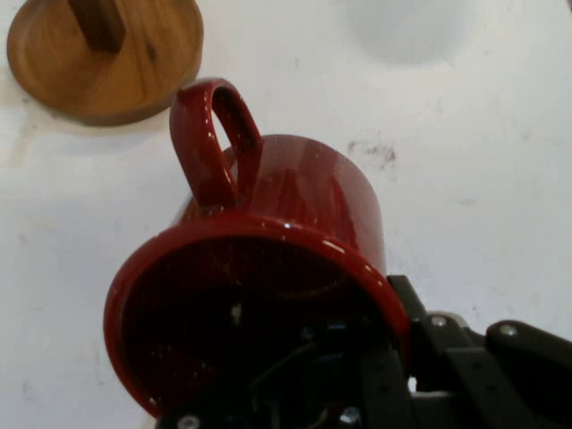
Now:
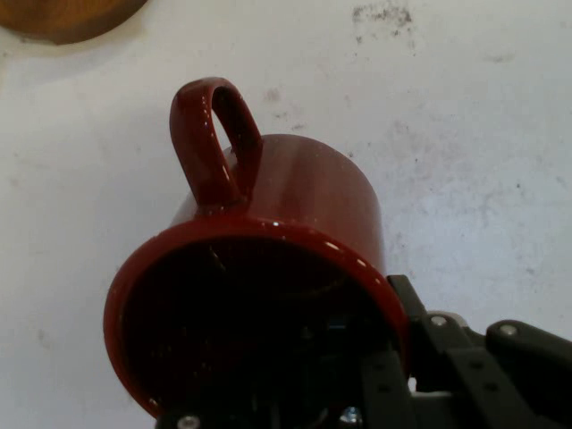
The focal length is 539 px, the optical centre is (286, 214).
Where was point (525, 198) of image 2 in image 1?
[478, 322]
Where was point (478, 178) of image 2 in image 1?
[440, 298]
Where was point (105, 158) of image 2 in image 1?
[113, 231]
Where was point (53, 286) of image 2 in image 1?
[41, 343]
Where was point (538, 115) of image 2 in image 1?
[492, 253]
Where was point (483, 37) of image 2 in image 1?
[452, 182]
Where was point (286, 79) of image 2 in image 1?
hidden
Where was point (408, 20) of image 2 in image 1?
[393, 157]
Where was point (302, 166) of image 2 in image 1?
moved
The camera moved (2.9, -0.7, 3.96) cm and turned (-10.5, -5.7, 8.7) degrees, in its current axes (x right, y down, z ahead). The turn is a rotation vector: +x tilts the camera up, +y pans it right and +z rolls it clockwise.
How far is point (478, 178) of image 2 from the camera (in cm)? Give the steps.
In image 1: (440, 298)
Lens distortion: small
Corrected for the turn = (440, 298) rotated by (10.5, 5.7, -8.7) degrees = (502, 171)
Disparity in x = 502 − 478 = 24 px
Pixels from centre = 502 − 286 = 216 px
Depth = (focal length × move right − pixels from centre × move ahead) / disparity = (539 × 2.9 − 216 × 3.96) / 24 = (1563.1 − 855.36) / 24 = 707.74 / 24 = 29.5 cm
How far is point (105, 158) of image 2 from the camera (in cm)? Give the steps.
In image 1: (113, 231)
Lens distortion: small
Corrected for the turn = (113, 231) rotated by (10.5, 5.7, -8.7) degrees = (166, 154)
Disparity in x = 166 − 105 = 61 px
Pixels from centre = 166 − 286 = -120 px
Depth = (focal length × move right − pixels from centre × move ahead) / disparity = (539 × 2.9 − (-120) × 3.96) / 61 = (1563.1 − (-475.2)) / 61 = 2038.3 / 61 = 33.4 cm
